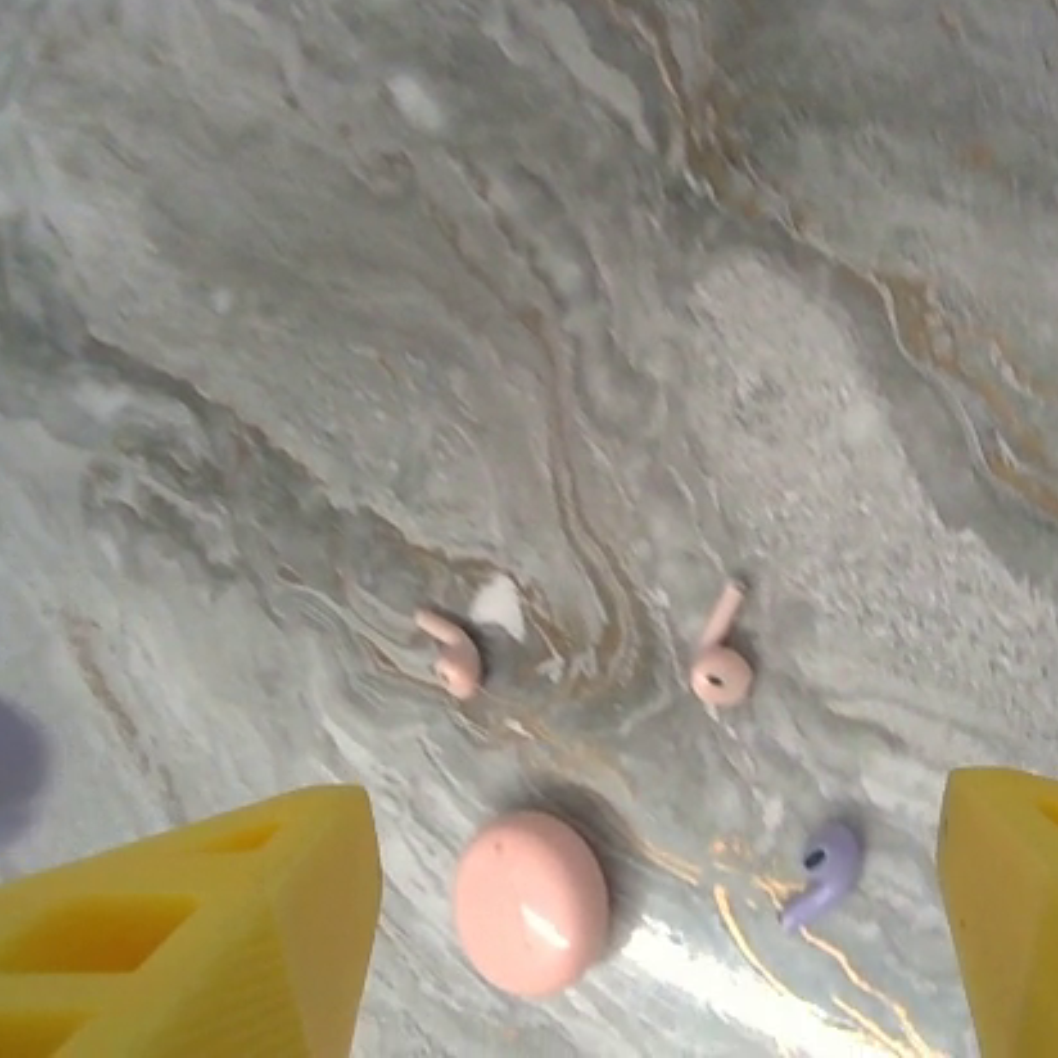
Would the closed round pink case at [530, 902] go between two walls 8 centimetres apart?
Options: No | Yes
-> Yes
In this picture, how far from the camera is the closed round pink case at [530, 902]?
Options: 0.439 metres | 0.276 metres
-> 0.276 metres
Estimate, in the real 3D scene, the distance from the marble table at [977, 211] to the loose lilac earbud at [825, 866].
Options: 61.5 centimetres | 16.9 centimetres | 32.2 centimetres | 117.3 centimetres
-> 16.9 centimetres
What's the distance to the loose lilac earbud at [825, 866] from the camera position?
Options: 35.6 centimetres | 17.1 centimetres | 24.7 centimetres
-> 24.7 centimetres
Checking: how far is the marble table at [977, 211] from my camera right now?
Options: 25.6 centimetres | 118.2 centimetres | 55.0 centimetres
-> 25.6 centimetres
